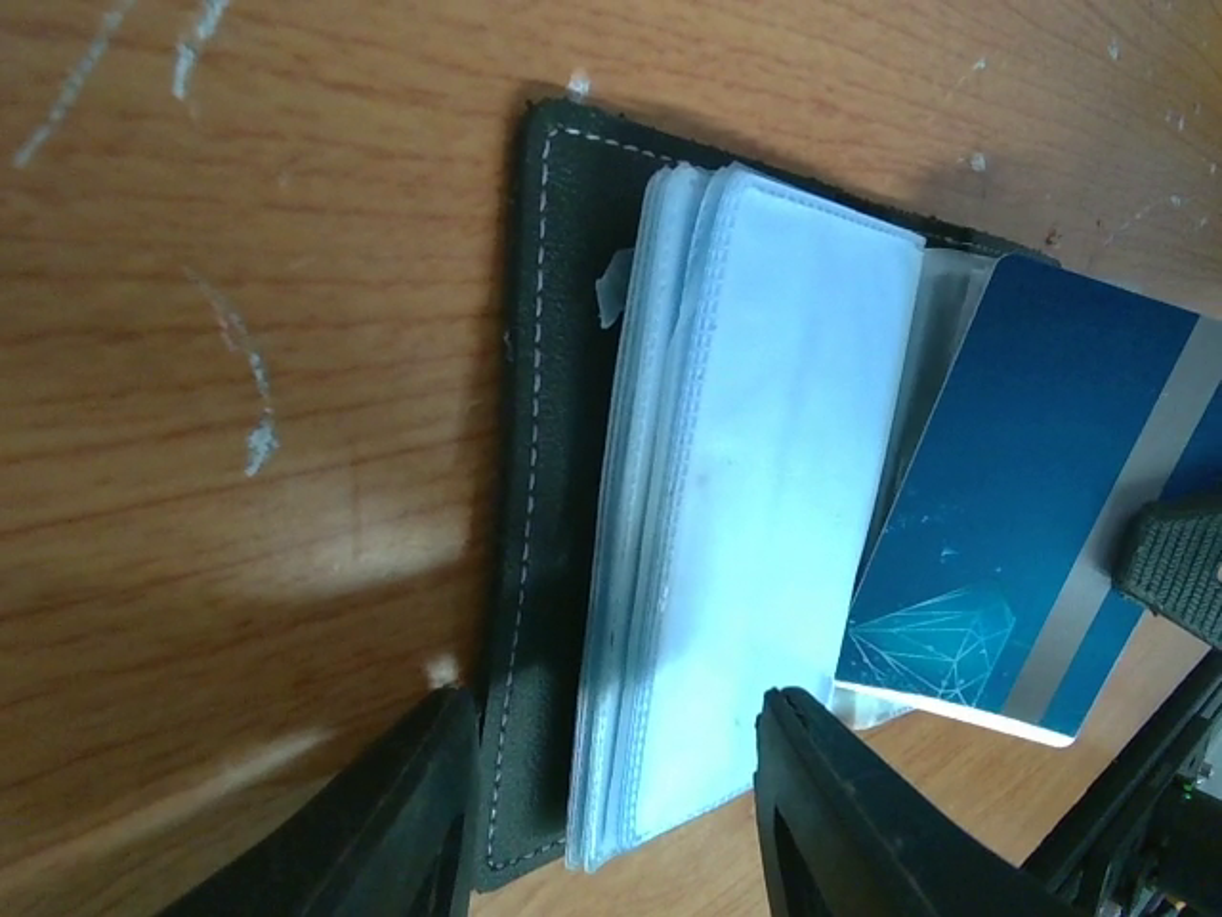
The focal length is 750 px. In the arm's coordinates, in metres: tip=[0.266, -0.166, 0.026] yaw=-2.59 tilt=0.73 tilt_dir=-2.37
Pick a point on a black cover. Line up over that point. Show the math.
Black cover: at (587, 161)
Going straight down, the gripper lands at: (588, 715)
Offset right in the picture ≈ 0.006 m
Offset up in the picture ≈ 0.069 m
Picture right, in the arm's axes = (cos(yaw), sin(yaw)) = (cos(-2.59), sin(-2.59)) = (-0.852, -0.524)
Picture up, in the arm's axes = (-sin(yaw), cos(yaw)) = (0.524, -0.852)
Move = offset right × picture right + offset up × picture up = 0.006 × (-0.852, -0.524) + 0.069 × (0.524, -0.852) = (0.031, -0.062) m
Target = tip + move = (0.266, -0.166) + (0.031, -0.062) = (0.297, -0.228) m
Length of the move = √(0.031² + (-0.062)²) = 0.069 m
Lined up before the move (within 0.02 m)? 0.069 ≥ 0.02, so no
